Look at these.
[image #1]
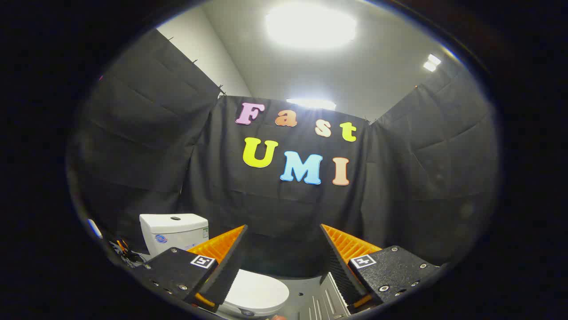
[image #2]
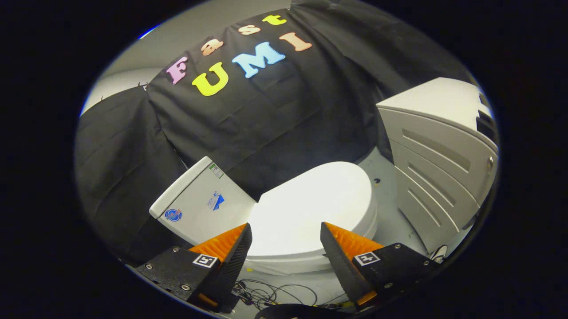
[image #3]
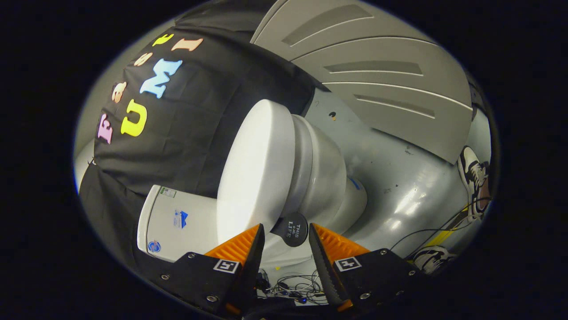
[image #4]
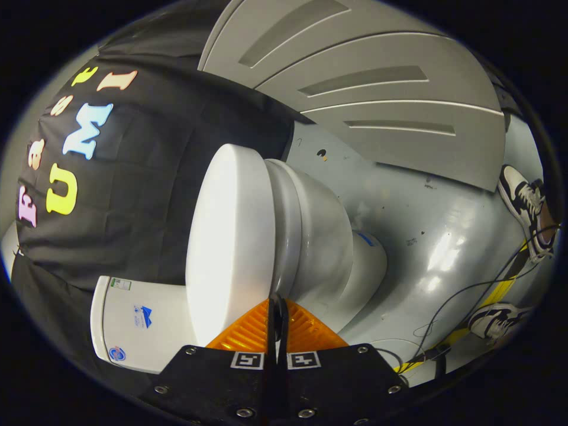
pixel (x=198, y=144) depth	0.95 m.
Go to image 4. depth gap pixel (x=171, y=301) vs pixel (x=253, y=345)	0.33 m.
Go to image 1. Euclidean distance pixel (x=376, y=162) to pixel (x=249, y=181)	1.21 m.
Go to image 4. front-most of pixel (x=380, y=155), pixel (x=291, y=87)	Pixel (x=291, y=87).
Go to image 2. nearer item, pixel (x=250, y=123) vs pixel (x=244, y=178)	Pixel (x=250, y=123).
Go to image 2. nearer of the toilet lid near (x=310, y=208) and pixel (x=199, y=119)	The toilet lid near (x=310, y=208).
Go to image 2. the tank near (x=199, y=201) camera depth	0.41 m.
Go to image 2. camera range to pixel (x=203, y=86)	0.90 m.
